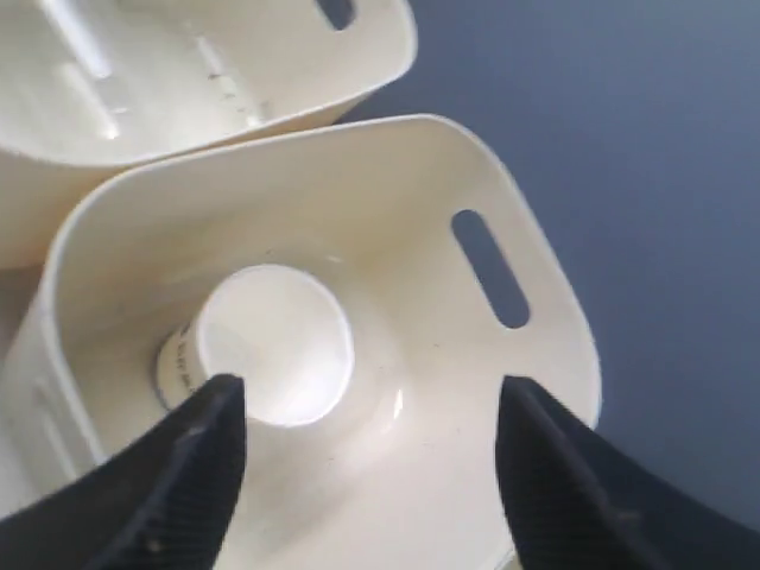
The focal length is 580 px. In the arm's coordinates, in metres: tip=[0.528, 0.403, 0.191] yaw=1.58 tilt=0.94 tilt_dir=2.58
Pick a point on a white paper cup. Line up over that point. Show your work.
White paper cup: pixel (267, 344)
Going straight down, the gripper lands at: (101, 465)
Error right in the picture ≈ 0.036 m
Error up in the picture ≈ 0.046 m
Picture right, in the arm's axes = (cos(yaw), sin(yaw)) = (cos(1.58), sin(1.58)) = (-0.009, 1.000)
Picture up, in the arm's axes = (-sin(yaw), cos(yaw)) = (-1.000, -0.009)
Move = error right × picture right + error up × picture up = 0.036 × (-0.009, 1.000) + 0.046 × (-1.000, -0.009) = (-0.046, 0.036) m
New position = tip + move = (0.528, 0.403) + (-0.046, 0.036) = (0.482, 0.439) m
Length of the move = √((-0.046)² + 0.036²) = 0.058 m
Lined up before the move (within 0.02 m)? 0.058 ≥ 0.02, so no
